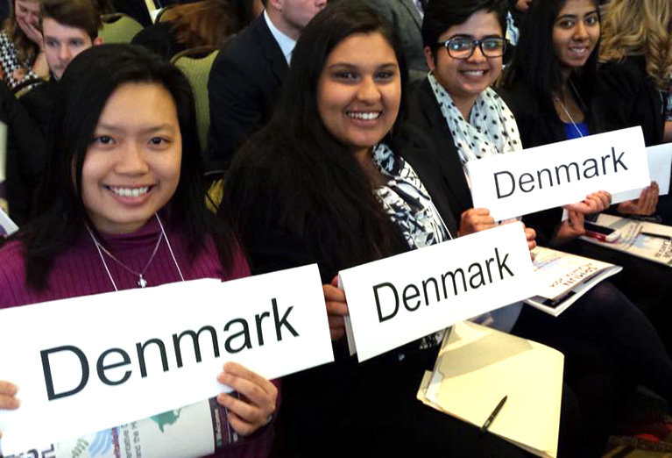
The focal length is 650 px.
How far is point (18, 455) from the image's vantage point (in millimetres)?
1114

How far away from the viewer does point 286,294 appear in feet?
4.27

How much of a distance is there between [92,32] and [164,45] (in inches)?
15.0

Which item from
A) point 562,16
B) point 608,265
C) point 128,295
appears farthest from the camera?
point 562,16

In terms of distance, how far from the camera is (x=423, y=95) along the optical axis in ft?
7.75

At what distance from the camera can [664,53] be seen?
3.10m

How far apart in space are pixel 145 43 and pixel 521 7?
8.29 feet

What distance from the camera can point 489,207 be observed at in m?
1.91

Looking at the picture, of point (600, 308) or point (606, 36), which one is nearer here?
point (600, 308)

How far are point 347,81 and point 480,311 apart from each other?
69 centimetres

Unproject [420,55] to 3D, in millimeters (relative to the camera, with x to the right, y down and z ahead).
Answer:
(412, -840, 3166)

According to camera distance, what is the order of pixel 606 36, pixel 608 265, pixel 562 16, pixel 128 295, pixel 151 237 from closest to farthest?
pixel 128 295 → pixel 151 237 → pixel 608 265 → pixel 562 16 → pixel 606 36

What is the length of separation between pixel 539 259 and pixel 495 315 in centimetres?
31

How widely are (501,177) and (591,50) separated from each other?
1.21 meters

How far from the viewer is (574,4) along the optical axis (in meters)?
2.63

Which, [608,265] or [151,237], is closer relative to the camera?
[151,237]

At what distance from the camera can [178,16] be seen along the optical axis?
3.00m

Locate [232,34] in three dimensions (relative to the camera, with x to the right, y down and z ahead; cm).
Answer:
(-48, -91, 305)

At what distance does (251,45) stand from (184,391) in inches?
64.8

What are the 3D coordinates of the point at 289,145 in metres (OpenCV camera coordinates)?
(-0.12, -0.22, 1.70)

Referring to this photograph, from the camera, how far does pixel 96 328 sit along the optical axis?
1.14 metres

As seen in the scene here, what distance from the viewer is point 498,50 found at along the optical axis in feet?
7.51
